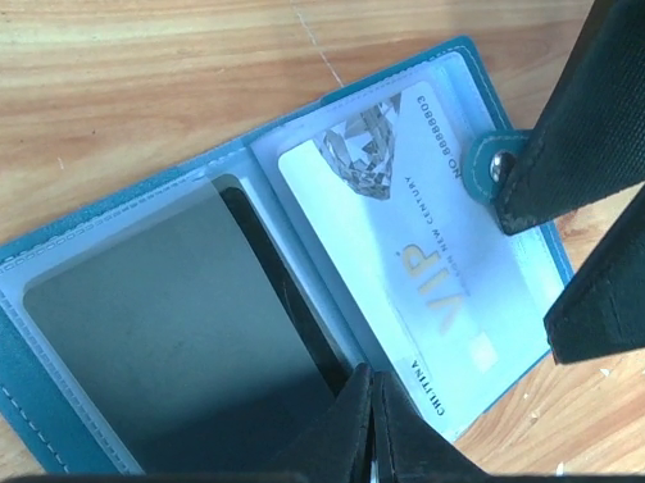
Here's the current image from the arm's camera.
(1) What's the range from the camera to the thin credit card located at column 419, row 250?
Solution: 15.3 centimetres
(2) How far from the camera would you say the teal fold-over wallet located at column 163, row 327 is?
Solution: 12.9 centimetres
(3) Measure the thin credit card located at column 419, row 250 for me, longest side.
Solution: 9.1 centimetres
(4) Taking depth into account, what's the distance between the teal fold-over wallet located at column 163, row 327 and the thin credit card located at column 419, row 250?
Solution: 6.9 centimetres
